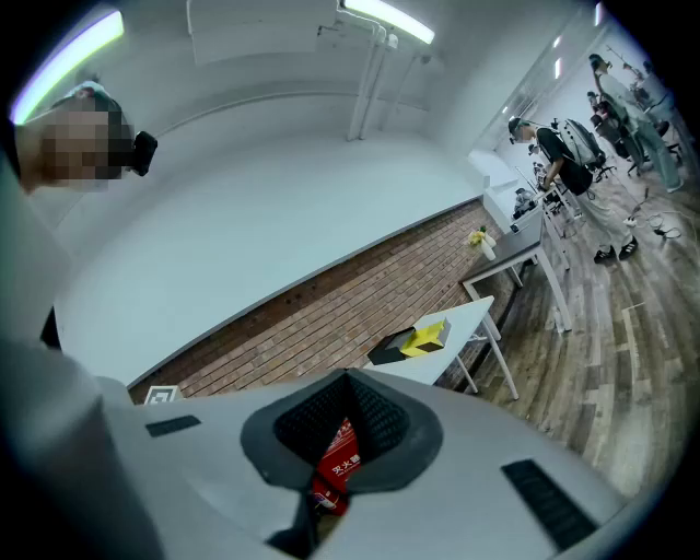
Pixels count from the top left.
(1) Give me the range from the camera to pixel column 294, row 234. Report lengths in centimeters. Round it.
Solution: 105 centimeters.
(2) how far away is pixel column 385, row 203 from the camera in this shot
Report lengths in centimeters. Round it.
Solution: 137 centimeters.
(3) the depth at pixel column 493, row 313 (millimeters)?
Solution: 1406 millimeters.
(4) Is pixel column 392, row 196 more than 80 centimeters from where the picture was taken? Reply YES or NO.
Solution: YES.
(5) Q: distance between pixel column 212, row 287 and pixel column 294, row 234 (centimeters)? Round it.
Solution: 61 centimeters.
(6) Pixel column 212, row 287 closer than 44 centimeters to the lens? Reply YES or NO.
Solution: NO.
